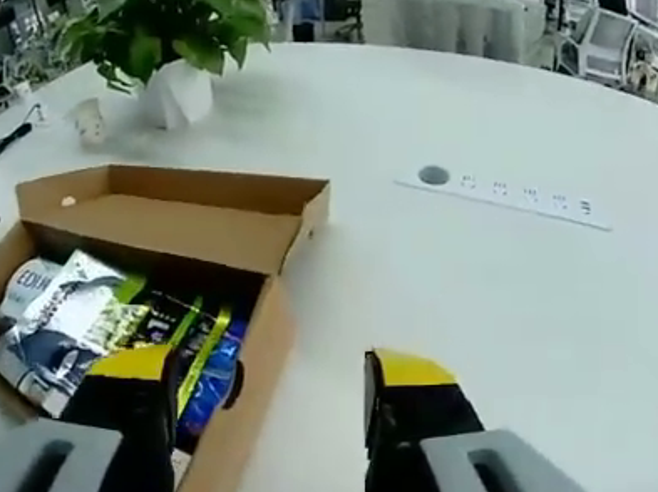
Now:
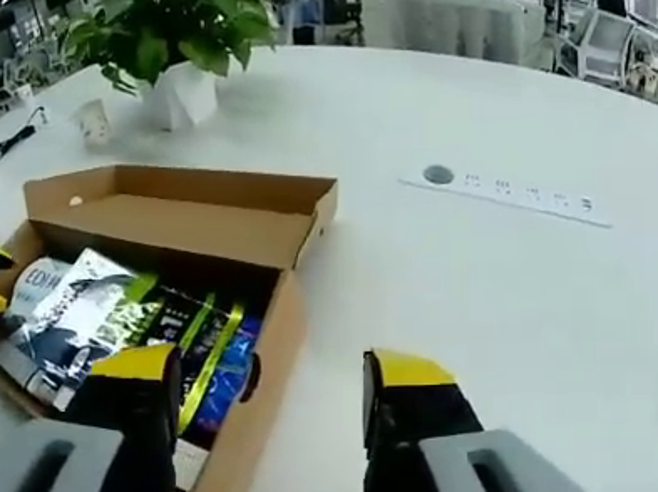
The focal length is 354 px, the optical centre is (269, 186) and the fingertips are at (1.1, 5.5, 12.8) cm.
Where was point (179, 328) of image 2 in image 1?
[166, 331]
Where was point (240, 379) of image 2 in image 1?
[225, 384]
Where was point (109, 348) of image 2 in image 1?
[98, 351]
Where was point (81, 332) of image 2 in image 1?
[70, 334]
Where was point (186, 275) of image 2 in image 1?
[174, 278]
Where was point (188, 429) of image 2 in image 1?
[176, 432]
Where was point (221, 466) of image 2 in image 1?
[205, 469]
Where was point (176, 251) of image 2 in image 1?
[164, 255]
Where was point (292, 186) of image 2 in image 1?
[283, 187]
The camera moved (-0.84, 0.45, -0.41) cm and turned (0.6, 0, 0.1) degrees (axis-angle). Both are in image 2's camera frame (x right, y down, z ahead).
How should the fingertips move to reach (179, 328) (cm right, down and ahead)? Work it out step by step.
In image 1: (166, 331)
Lens distortion: too large to triangulate
Depth: about 22.4 cm
Right of the camera: about -6.2 cm
Down from the camera: about 9.8 cm
Offset = (right, down, depth) - fingertips = (-6.2, 9.8, 22.4) - (1.1, 5.5, 12.8) = (-7.3, 4.3, 9.6) cm
Would the fingertips close on that exact spot? no
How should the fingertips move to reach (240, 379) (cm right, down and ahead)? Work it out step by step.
In image 1: (225, 384)
Lens distortion: too large to triangulate
Depth: about 19.0 cm
Right of the camera: about -1.7 cm
Down from the camera: about 11.6 cm
Offset = (right, down, depth) - fingertips = (-1.7, 11.6, 19.0) - (1.1, 5.5, 12.8) = (-2.8, 6.1, 6.2) cm
Would the fingertips close on that exact spot? no
